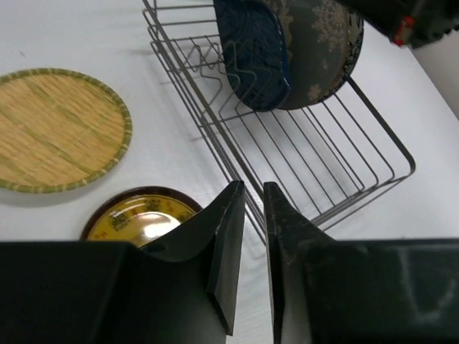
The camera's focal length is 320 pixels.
Centring the dish rack at (332, 154) horizontally in the photo means moving it to the left.
Looking at the image, the dish rack at (332, 154) is positioned relative to the grey deer plate at (322, 35) in this vertical direction: down.
Looking at the gripper, you'd find the grey deer plate at (322, 35) off to the right in this shot.
